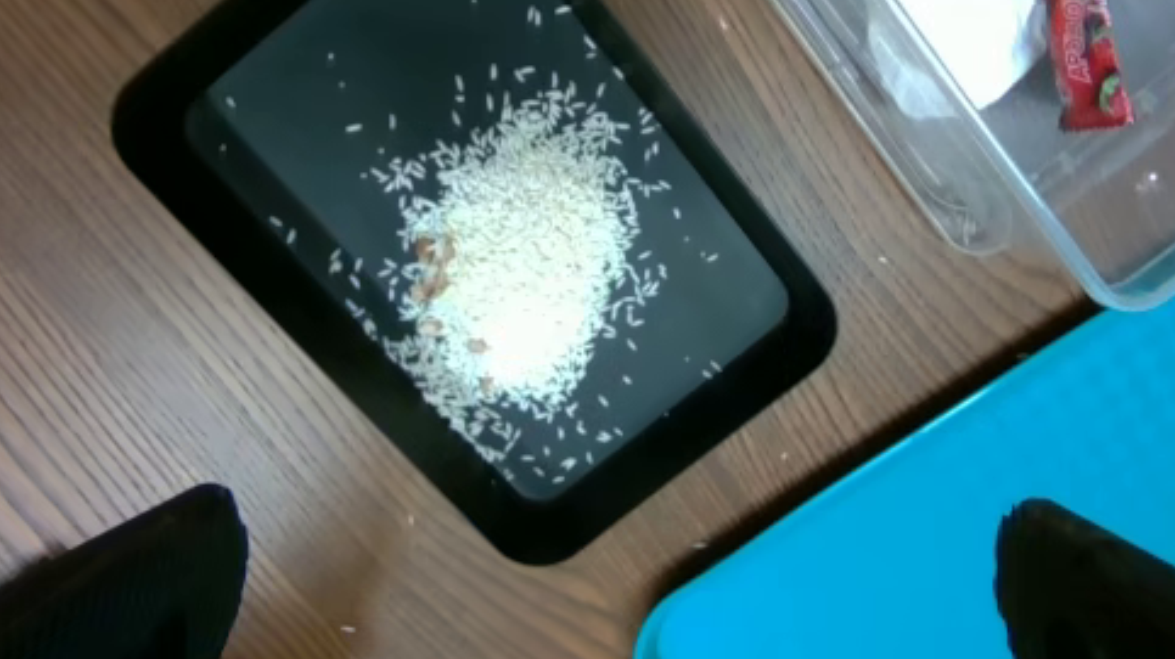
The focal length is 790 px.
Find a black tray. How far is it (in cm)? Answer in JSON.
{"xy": [383, 13], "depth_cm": 34.2}
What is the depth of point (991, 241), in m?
0.383
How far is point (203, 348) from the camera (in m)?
0.366
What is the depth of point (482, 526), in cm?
39.3
